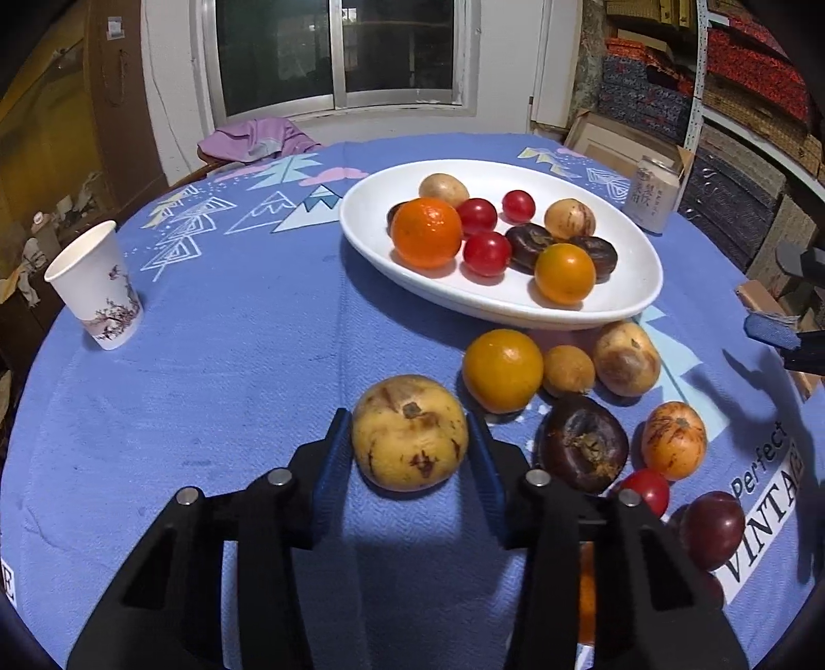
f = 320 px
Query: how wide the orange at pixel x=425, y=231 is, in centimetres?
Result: 4.3 centimetres
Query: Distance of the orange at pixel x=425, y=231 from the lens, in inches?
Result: I'd say 7.0 inches.
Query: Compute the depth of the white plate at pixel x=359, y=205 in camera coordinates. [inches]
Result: 9.1 inches.
